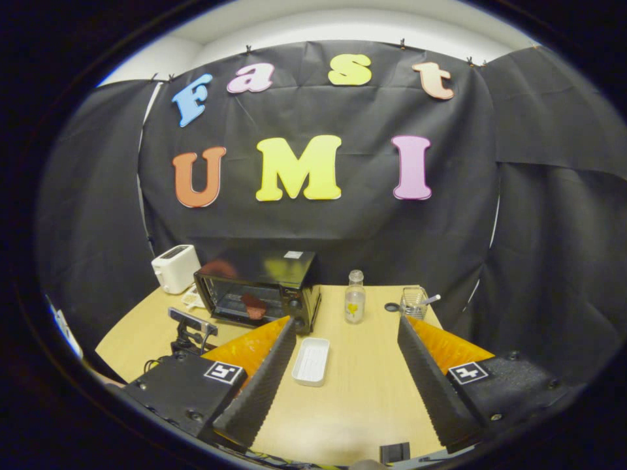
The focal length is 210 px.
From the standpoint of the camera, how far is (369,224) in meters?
0.835

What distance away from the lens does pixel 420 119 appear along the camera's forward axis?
0.679 m

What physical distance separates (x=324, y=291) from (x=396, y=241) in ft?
1.259

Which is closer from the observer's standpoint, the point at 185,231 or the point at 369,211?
the point at 369,211

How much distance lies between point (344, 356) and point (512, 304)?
765mm

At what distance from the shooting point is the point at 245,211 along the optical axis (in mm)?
899

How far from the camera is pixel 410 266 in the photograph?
85.5 cm

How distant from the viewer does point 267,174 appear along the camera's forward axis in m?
0.847

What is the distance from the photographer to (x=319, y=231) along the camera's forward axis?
877mm

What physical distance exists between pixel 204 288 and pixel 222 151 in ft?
2.206

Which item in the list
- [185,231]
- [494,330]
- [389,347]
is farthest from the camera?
[185,231]

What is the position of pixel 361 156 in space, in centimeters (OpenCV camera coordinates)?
(18.5, -36.5, 78.0)

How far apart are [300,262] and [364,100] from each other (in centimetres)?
79.2

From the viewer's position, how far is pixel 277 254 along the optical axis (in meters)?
0.692

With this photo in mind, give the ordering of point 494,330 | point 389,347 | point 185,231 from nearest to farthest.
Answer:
point 389,347 → point 494,330 → point 185,231

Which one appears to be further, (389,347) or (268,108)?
(268,108)

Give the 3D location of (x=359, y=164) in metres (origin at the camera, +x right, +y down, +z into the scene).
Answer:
(0.178, -0.324, 0.790)

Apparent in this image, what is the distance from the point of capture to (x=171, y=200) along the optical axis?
36.92 inches

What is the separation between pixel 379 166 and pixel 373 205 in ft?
0.611

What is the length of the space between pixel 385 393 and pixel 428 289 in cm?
70.9

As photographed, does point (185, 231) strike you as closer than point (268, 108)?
No

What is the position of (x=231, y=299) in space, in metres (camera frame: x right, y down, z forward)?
(-0.287, 0.245, 0.647)

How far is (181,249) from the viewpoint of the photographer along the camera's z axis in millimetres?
843
